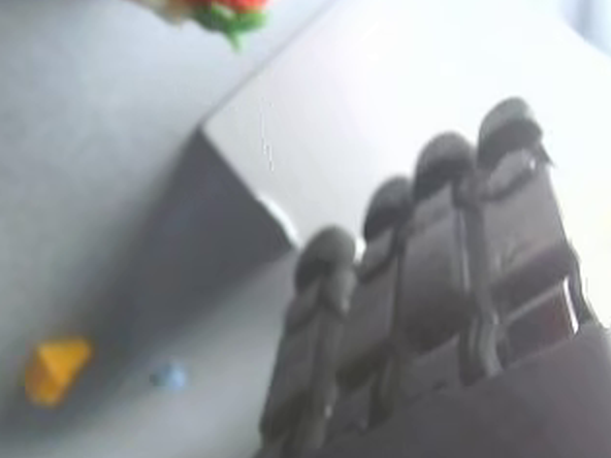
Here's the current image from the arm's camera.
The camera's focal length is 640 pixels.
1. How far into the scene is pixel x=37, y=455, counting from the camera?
The distance between the lens and pixel x=37, y=455 is 18.4 inches.
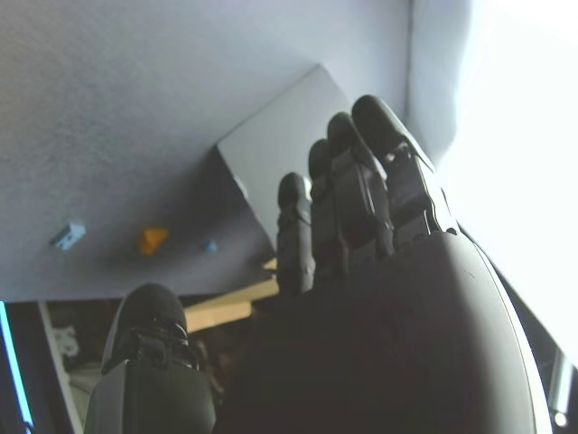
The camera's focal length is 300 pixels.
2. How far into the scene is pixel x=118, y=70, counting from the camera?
The distance between the lens and pixel x=118, y=70 is 8.5 inches.
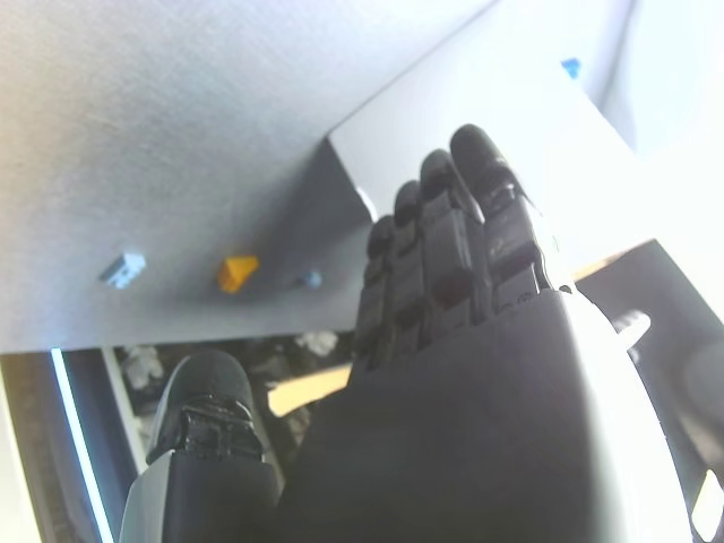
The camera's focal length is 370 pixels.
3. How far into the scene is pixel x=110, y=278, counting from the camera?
The distance between the lens and pixel x=110, y=278 is 11.5 inches.
